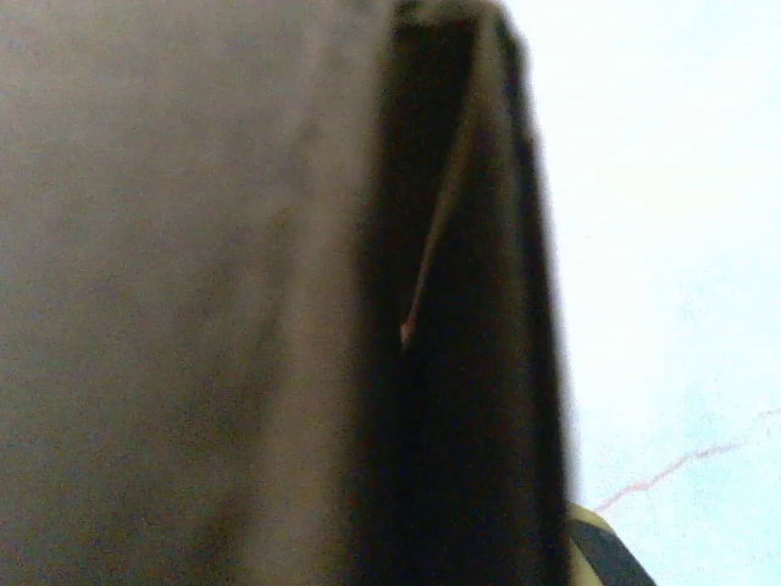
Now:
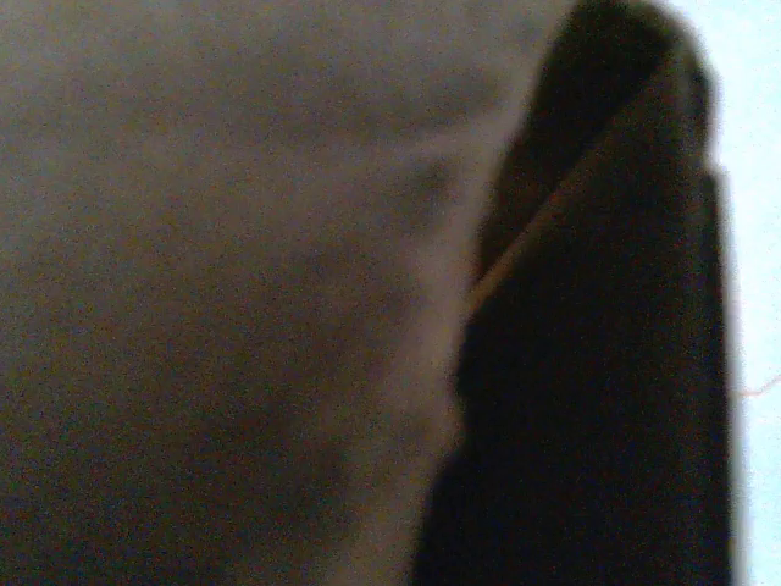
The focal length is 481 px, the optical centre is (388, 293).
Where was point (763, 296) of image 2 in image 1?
[650, 375]
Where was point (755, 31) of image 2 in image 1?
[624, 92]
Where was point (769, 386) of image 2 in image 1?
[663, 476]
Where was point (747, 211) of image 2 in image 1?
[628, 283]
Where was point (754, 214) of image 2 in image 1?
[636, 285]
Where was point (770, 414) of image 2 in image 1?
[666, 508]
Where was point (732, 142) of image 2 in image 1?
[607, 209]
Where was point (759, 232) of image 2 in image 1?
[642, 305]
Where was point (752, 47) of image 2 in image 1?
[621, 108]
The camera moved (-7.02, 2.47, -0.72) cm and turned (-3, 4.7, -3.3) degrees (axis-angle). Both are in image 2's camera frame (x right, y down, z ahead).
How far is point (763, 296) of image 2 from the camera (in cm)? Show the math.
In image 1: (650, 375)
Lens distortion: small
With the camera's turn undone = (650, 375) rotated by (3, -4.7, 3.3) degrees = (595, 360)
Parallax in x = 595 - 763 = -168 px
Pixels from centre = 595 - 388 = 207 px
Depth = (focal length * move right - pixels from centre * move ahead) / parallax = (481 * (-7.02) - 207 * (-0.72)) / (-168) = (-3376.62 - (-149.04)) / (-168) = -3227.58 / (-168) = 19.2 cm
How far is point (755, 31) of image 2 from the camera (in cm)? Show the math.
In image 1: (624, 92)
Lens distortion: small
With the camera's turn undone = (624, 92) rotated by (3, -4.7, 3.3) degrees = (593, 83)
Parallax in x = 593 - 755 = -162 px
Pixels from centre = 593 - 388 = 205 px
Depth = (focal length * move right - pixels from centre * move ahead) / parallax = (481 * (-7.02) - 205 * (-0.72)) / (-162) = (-3376.62 - (-147.6)) / (-162) = -3229.02 / (-162) = 19.9 cm
